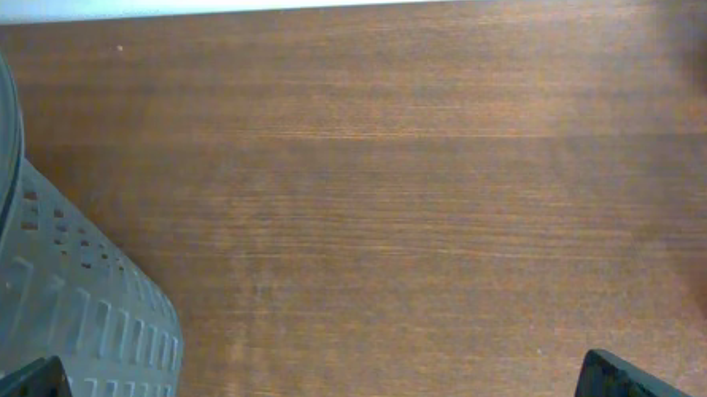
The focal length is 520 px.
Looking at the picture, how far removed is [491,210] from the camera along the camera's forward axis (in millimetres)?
420

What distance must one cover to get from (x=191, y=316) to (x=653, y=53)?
0.455m

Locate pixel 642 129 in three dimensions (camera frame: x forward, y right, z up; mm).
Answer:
(437, 239, 57)

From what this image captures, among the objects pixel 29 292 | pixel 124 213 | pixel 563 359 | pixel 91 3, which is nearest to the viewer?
pixel 29 292

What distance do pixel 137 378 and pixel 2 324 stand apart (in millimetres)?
143

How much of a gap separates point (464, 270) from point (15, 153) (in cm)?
32.3

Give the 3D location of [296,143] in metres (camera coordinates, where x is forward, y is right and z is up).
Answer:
(0.457, -0.051, 0.048)

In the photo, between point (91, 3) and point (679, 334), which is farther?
point (91, 3)

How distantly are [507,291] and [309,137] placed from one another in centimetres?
20.9

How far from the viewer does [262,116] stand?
0.470 metres

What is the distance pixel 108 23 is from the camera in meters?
0.528

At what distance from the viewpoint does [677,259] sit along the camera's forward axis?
15.56 inches

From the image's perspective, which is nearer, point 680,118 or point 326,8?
point 680,118

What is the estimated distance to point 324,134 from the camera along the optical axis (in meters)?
0.458

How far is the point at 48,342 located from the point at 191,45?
38.0 centimetres

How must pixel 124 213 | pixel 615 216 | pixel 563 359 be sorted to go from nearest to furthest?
pixel 563 359
pixel 615 216
pixel 124 213

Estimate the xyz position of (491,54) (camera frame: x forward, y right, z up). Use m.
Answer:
(0.476, 0.125, 0.131)

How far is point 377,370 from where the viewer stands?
0.380 m

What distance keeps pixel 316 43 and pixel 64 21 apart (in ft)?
0.918

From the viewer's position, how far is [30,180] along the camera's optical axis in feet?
0.617

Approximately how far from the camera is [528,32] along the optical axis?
48.2 centimetres

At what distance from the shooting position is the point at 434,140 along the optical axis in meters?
0.448
